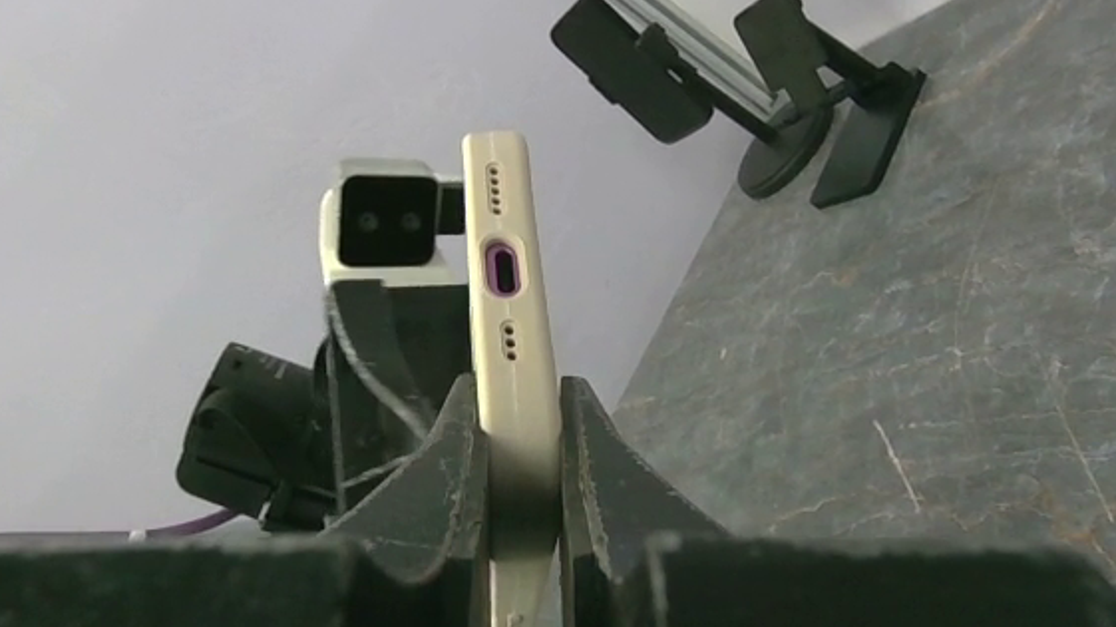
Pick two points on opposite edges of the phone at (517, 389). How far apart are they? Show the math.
Actual span ≈ 1.2 cm
Opposite edges: (479, 392), (558, 387)
Span in the image = √((558 - 479)² + (392 - 387)²) = 79 px
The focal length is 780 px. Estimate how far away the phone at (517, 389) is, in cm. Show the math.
Distance = focal length · actual span / span in the image = 780 · 1.2 / 79 = 11.8 cm
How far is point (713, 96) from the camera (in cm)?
69.9
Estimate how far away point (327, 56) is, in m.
0.766
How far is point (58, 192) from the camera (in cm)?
68.5
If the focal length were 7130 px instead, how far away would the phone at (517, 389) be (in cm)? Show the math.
Distance = focal length · actual span / span in the image = 7130 · 1.2 / 79 = 108.3 cm
